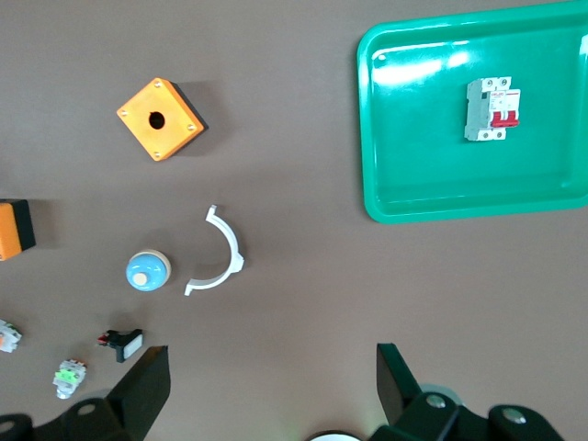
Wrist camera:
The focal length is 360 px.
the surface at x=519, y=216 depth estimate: 532 mm
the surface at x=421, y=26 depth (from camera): 441 mm
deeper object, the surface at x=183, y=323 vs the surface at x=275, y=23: The surface at x=183, y=323
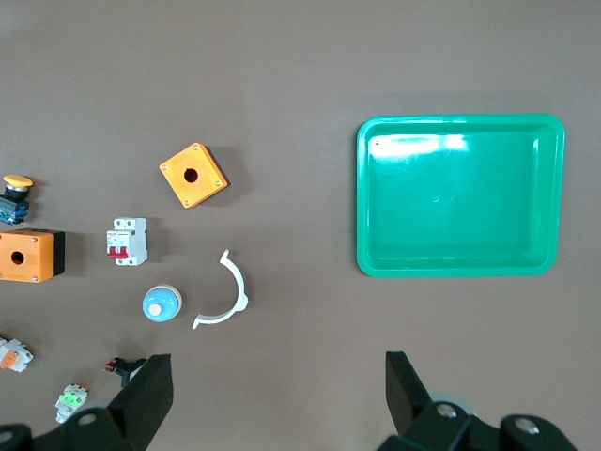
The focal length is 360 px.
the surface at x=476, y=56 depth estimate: 588 mm
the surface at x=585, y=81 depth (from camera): 589 mm
